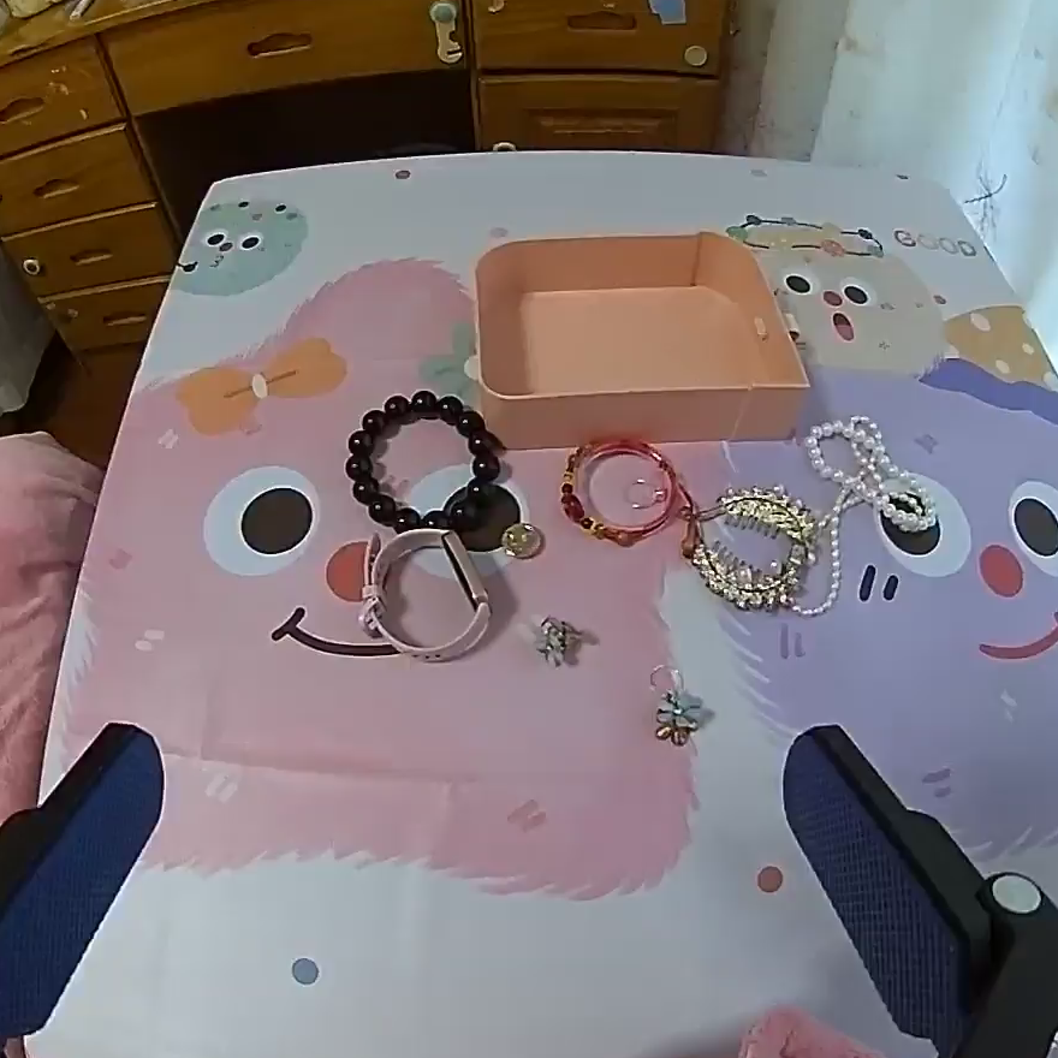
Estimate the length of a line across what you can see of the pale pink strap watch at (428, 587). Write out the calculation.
Actual size ≈ 6.9 cm
Edges: (422, 661), (433, 529)
Size in the image = √((433 − 422)² + (661 − 529)²) = 132 px
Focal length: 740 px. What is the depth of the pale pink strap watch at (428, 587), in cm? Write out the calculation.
Depth = focal length × actual size / size in the image = 740 × 6.9 / 132 = 38.7 cm
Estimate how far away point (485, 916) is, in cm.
29.3
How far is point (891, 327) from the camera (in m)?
0.44
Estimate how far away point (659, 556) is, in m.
0.37
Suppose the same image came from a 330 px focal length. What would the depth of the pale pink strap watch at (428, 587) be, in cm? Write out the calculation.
Depth = focal length × actual size / size in the image = 330 × 6.9 / 132 = 17.2 cm
